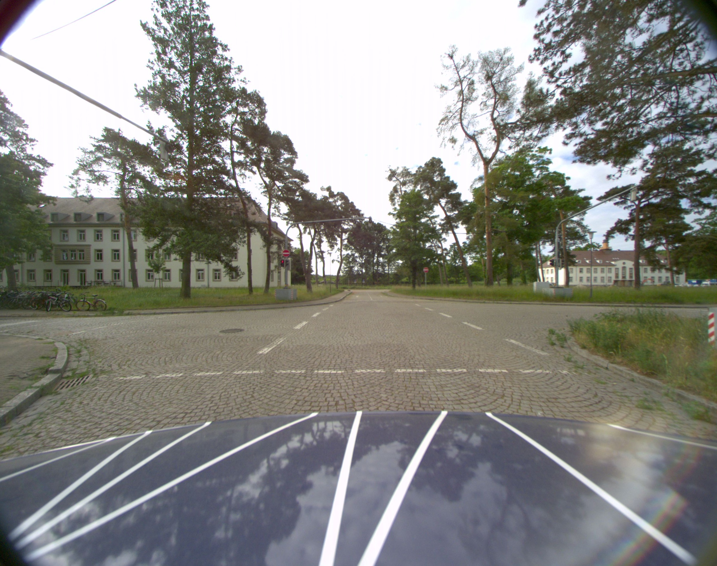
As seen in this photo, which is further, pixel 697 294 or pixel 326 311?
pixel 697 294

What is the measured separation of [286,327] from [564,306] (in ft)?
65.3

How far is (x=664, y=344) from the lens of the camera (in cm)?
504

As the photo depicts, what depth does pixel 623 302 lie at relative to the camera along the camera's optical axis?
18.6 m

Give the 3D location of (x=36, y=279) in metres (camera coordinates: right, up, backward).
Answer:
(-57.10, 1.08, -44.45)

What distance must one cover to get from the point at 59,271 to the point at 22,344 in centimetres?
5675

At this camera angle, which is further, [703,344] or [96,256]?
[96,256]

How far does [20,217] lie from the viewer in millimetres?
16845

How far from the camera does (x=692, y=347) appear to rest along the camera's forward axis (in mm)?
4478

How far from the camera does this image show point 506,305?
66.1ft

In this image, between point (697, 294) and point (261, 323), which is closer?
point (261, 323)

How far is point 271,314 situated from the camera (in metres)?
13.8

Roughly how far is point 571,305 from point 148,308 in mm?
28817

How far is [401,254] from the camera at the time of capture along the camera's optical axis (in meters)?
34.5

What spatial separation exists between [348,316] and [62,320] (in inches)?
537

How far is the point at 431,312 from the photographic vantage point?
14.6 meters

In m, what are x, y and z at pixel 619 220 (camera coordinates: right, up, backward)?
(30.60, 7.68, -29.66)

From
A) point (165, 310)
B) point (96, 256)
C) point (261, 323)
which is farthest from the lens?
point (96, 256)

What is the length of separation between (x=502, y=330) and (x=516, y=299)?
1484cm

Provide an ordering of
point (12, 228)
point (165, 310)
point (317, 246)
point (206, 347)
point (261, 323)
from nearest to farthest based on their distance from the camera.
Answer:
point (206, 347) < point (261, 323) < point (165, 310) < point (12, 228) < point (317, 246)

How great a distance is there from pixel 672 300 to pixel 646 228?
14.4 m

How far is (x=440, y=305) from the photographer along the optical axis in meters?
19.3

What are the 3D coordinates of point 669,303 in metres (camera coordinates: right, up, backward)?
(21.94, -1.24, -17.82)
